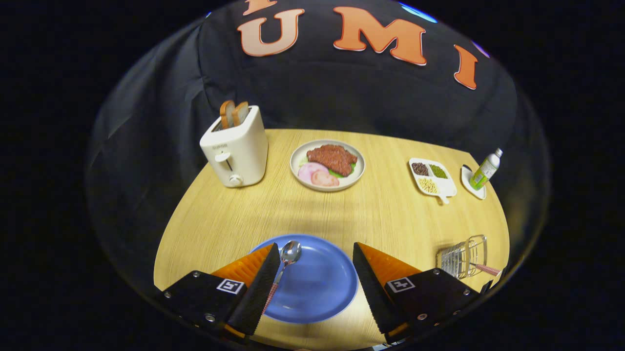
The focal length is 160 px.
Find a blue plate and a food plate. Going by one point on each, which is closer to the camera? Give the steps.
Blue plate: pixel (317, 285), depth ≈ 22.3 cm
Food plate: pixel (327, 165), depth ≈ 42.5 cm
Compare the depths: 22.3 < 42.5
Answer: blue plate
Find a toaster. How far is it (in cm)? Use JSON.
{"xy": [236, 148], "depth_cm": 29.8}
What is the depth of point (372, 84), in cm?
47.6
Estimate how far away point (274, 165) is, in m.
0.465
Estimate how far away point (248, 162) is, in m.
0.339
